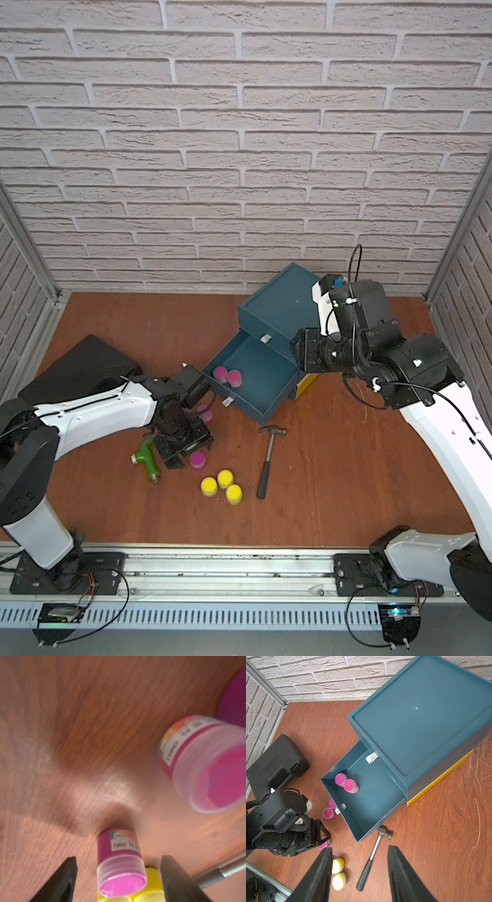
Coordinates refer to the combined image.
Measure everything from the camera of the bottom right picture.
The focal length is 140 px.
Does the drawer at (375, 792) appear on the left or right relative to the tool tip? Pretty sure it's right.
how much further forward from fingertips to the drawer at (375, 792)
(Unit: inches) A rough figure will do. About 11in, forward only.
